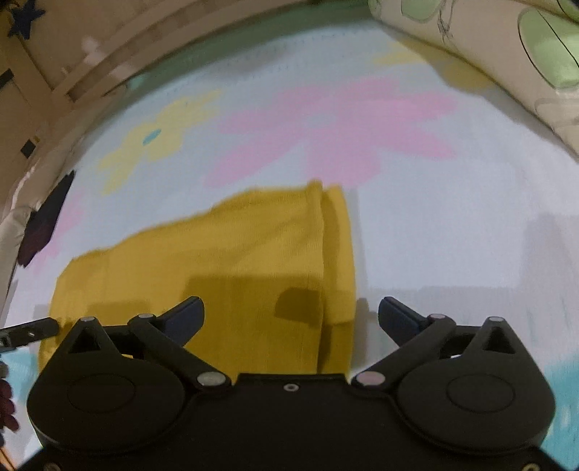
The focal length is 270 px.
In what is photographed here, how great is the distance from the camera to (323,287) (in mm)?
170

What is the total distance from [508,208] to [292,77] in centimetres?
36.1

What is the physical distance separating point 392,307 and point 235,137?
288 mm

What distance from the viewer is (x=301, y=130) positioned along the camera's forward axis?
28.5 centimetres

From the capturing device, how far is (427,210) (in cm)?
18.6

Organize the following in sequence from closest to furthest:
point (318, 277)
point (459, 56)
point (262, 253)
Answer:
point (318, 277) → point (262, 253) → point (459, 56)

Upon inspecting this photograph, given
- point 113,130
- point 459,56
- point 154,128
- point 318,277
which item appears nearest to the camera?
point 318,277

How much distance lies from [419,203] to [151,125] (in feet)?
1.728

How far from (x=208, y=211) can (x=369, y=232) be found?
5.91 inches

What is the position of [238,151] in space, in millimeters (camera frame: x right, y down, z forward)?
(-65, -105, 301)

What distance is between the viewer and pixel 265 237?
209 mm

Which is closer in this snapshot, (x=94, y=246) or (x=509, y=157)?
(x=509, y=157)

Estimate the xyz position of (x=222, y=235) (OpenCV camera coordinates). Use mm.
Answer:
(-62, -4, 225)

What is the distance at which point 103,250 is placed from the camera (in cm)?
29.4

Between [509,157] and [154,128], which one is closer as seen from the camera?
[509,157]

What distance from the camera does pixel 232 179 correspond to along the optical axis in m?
0.274

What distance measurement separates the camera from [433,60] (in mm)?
301

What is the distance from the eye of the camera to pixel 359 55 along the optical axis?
1.186 feet

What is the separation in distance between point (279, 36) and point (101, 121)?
64.0cm

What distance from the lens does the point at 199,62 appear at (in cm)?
60.6

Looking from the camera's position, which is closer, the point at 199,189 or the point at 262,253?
the point at 262,253

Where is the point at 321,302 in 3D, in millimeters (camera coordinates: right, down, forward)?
(17, 38, 164)

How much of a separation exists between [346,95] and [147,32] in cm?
88.3
